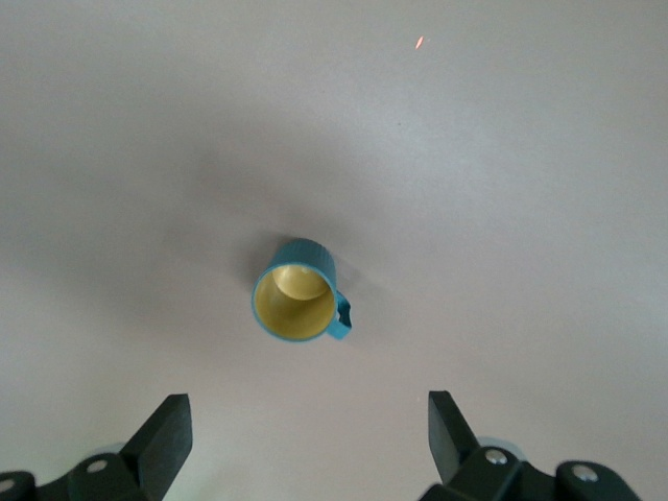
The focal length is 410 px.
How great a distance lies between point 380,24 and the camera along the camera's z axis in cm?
39.7

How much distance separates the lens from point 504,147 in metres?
0.425

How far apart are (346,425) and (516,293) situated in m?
0.271

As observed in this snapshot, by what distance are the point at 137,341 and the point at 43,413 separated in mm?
179

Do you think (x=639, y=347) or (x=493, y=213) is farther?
(x=639, y=347)

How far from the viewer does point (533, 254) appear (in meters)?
0.456

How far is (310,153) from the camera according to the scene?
0.433 meters

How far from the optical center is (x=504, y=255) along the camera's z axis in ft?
1.500

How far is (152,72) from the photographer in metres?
0.414

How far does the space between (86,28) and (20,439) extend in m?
0.532

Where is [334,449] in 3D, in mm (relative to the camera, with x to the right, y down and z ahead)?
(-3, 263, 536)

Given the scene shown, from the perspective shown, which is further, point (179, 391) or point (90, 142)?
point (179, 391)

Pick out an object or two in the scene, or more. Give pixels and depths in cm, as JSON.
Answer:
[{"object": "cup", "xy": [297, 303], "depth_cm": 46.6}]

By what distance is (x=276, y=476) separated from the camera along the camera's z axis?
55.0cm

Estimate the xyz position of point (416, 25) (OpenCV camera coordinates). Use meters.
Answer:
(0.079, -0.224, 0.396)

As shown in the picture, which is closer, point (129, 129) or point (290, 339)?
point (290, 339)

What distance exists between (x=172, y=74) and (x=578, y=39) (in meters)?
0.410

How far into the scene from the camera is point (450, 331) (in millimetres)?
485
